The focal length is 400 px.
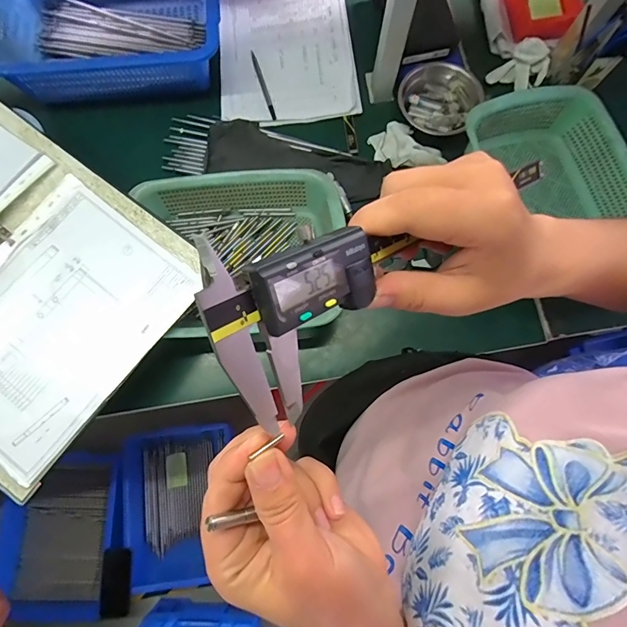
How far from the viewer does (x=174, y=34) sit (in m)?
0.631

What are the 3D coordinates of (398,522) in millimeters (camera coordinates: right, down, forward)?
(65, 159, 302)

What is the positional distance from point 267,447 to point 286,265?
7.7cm

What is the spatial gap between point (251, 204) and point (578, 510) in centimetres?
52.1

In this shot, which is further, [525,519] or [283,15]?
[283,15]

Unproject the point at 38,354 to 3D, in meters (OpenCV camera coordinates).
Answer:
(-0.326, 0.048, 0.471)

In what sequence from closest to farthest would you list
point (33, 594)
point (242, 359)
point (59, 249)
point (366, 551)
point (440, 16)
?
1. point (242, 359)
2. point (366, 551)
3. point (59, 249)
4. point (440, 16)
5. point (33, 594)

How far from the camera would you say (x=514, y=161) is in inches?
25.39

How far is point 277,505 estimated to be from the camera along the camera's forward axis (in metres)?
0.167

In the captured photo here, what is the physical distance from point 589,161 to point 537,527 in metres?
0.611

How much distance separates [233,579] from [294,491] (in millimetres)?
48

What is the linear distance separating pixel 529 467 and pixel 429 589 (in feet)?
0.288

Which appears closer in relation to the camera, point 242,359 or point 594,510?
point 242,359

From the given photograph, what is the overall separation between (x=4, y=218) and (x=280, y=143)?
38.5 cm

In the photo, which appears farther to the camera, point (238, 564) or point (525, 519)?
point (525, 519)

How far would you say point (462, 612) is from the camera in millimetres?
201

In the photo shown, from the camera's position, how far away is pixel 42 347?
18.60 inches

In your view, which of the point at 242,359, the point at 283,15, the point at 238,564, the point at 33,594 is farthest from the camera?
the point at 33,594

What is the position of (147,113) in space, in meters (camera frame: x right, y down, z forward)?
(-0.283, -0.341, 0.679)

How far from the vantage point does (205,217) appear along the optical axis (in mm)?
591

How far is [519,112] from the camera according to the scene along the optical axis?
0.582 metres

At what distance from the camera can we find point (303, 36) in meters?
0.661

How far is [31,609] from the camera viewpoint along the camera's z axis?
3.428 ft
